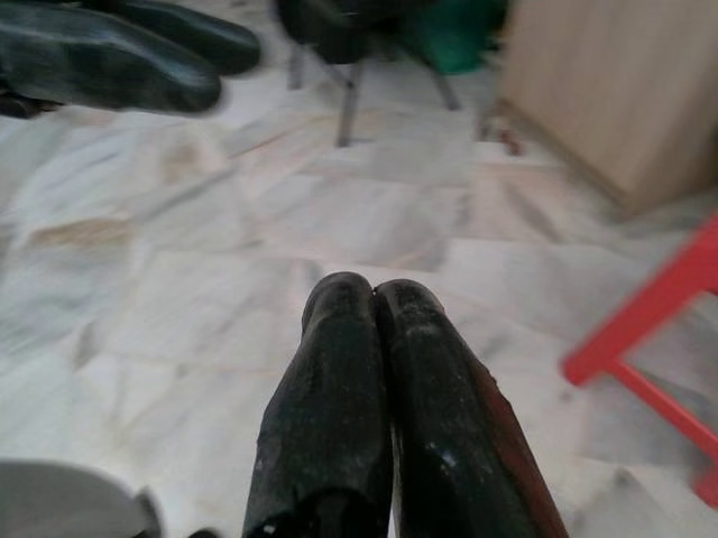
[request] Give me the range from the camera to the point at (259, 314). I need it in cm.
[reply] 103.3
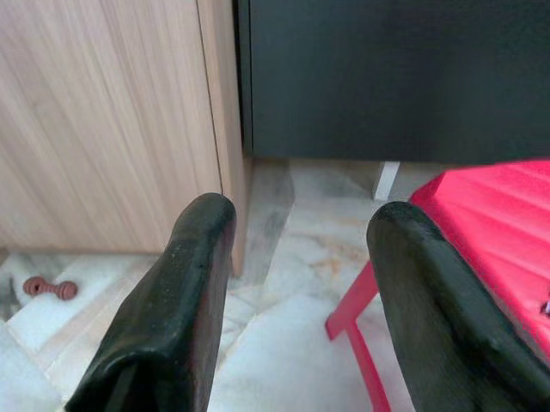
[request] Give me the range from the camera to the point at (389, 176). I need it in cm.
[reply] 91.3
